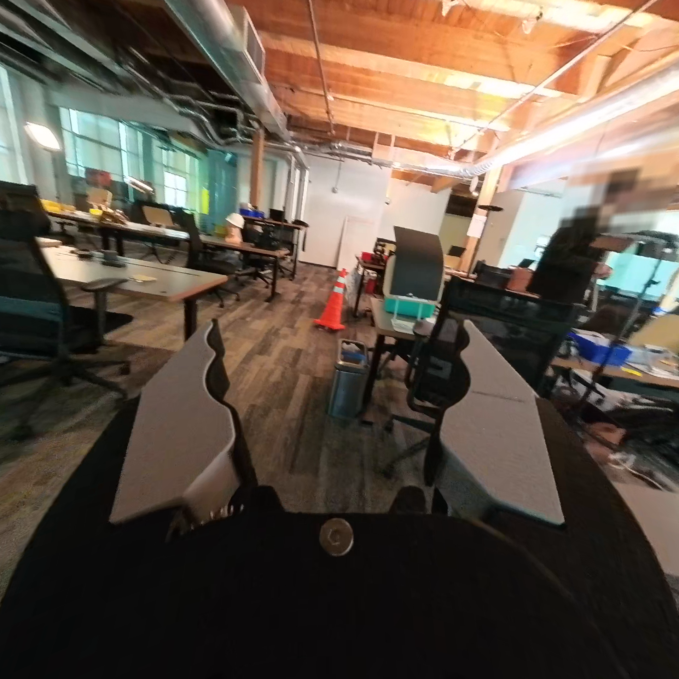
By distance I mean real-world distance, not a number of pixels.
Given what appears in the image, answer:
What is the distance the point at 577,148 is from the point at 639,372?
13.344 ft

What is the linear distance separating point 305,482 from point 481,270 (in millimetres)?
3400

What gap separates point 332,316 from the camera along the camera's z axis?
3.34 meters

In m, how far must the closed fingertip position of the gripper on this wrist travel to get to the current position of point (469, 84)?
5.89

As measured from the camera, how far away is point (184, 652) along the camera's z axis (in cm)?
3.9

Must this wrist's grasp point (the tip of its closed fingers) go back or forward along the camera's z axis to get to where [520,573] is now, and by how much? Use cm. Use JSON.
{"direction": "back", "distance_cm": 10.8}

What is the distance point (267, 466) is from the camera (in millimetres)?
1400

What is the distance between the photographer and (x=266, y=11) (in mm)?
3221

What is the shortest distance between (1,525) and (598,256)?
11.262 ft

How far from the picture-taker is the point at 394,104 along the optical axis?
176.59 inches

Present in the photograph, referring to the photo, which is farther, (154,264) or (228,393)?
(154,264)

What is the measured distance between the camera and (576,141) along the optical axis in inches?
157.95

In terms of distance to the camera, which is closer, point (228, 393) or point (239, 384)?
point (228, 393)

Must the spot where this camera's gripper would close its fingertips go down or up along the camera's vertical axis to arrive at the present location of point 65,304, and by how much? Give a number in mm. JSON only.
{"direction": "up", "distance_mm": 140}

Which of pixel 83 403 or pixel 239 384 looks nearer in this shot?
pixel 83 403

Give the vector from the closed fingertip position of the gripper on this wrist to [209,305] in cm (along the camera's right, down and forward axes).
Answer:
(-158.9, -40.4, 333.1)

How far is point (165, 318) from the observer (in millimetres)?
2878

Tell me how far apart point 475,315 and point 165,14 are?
226.68 inches

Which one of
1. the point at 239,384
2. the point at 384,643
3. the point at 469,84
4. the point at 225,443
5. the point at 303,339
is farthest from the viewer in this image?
the point at 469,84

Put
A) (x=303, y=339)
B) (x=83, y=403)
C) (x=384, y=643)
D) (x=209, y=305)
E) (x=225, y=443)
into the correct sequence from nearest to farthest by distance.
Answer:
(x=384, y=643), (x=225, y=443), (x=83, y=403), (x=303, y=339), (x=209, y=305)

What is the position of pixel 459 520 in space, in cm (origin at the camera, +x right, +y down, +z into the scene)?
(2.2, 3.4, 5.3)

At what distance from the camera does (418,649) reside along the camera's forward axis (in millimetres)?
39

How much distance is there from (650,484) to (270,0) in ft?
18.30

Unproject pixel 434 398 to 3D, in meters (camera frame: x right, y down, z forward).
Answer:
(0.446, 0.279, 1.344)

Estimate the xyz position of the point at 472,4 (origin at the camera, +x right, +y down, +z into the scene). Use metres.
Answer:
(1.328, -3.343, 2.842)

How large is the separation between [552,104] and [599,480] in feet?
20.20

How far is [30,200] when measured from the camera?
3411mm
